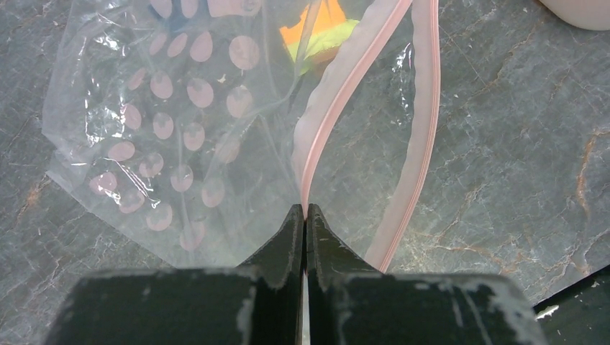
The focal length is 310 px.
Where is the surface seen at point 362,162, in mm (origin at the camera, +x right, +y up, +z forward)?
(53, 12, 317)

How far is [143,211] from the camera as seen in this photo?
31.8 cm

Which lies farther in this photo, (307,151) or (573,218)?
(573,218)

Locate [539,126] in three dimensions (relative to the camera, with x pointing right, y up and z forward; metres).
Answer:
(0.236, 0.049, 0.317)

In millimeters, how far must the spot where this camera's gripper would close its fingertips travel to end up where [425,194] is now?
201

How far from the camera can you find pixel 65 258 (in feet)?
1.025

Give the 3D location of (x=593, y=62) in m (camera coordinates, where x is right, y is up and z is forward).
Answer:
(0.297, 0.117, 0.323)

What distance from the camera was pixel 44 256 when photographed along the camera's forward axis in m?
0.313

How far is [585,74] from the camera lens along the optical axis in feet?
1.054

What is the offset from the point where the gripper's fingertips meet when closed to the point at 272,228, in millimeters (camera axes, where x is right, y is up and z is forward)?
(-36, -38, 172)

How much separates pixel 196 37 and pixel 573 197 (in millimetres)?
419

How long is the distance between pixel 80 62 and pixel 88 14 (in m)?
0.054

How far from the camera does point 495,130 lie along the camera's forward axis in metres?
0.317

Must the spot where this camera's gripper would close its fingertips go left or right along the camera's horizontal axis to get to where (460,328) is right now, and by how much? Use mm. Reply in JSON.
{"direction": "right", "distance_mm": 17}

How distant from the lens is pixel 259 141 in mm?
327

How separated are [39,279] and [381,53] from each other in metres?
0.421

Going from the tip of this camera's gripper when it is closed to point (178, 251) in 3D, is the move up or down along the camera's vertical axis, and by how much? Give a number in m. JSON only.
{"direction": "down", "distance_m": 0.061}

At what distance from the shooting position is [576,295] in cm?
29.9

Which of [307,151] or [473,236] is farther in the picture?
[473,236]

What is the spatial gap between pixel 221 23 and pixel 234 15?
0.053ft

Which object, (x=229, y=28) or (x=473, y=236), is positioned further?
(x=229, y=28)

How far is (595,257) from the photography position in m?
0.303

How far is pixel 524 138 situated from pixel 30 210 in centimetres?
51.4

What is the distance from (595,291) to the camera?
0.299 metres

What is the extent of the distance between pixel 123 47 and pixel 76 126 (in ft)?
0.318
